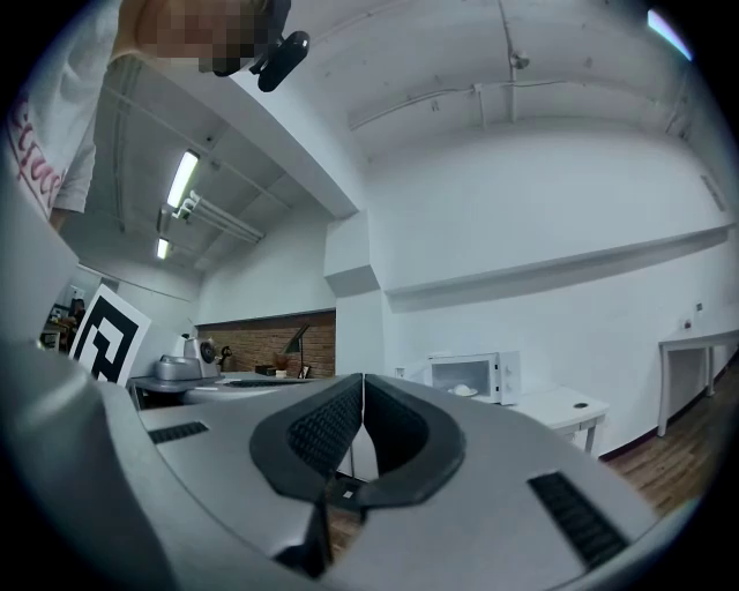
Is point (418, 140) in front of point (437, 244), as seen from the camera? Yes or no?
=> No
I need to know: is point (439, 237) nearer the camera than point (283, 232) is? Yes or no?
=> Yes
Does point (422, 186) sit beyond the 2.4 feet mark from the camera? Yes or no?
=> Yes
From this vantage point, how far off is point (424, 252)? [feet] Just the number.
=> 3.9
What distance separates point (345, 132) from the camera? [feet] Just the number.
=> 4.6
